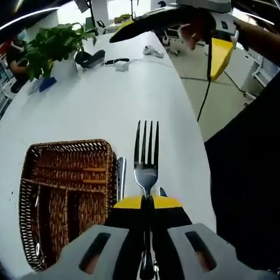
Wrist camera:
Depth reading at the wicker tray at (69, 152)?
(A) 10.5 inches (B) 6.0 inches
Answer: (A)
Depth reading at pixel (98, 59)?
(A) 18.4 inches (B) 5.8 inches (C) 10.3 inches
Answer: (A)
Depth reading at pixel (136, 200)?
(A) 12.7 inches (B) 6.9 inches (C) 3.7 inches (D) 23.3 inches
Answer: (C)
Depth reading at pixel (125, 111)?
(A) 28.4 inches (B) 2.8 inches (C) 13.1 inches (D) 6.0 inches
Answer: (C)
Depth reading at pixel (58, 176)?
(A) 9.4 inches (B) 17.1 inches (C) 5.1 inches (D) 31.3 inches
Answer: (A)
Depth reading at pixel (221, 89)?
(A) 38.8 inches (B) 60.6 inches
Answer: (B)
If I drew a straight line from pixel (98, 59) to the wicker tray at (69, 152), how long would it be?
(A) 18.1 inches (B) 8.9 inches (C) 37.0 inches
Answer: (A)
